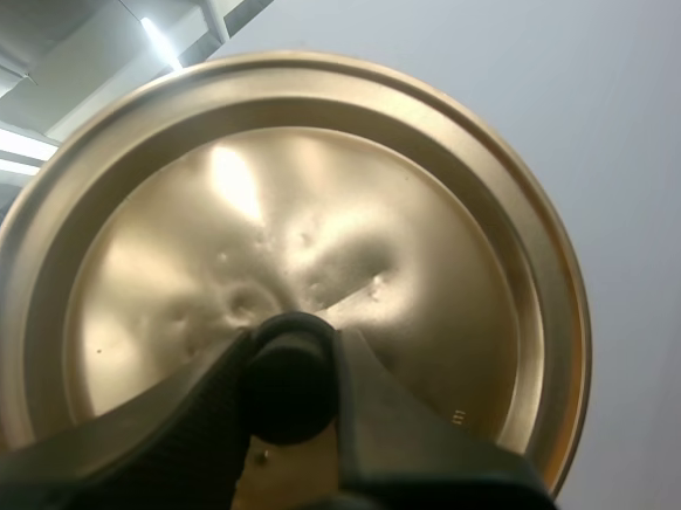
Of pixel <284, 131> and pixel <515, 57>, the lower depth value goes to pixel <284, 131>.
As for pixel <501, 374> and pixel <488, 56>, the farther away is pixel <488, 56>.
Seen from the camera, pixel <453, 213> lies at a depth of 15.5 centimetres.
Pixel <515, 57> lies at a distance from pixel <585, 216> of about 16.6 centimetres.
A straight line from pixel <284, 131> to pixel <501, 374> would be 11.1 centimetres long.
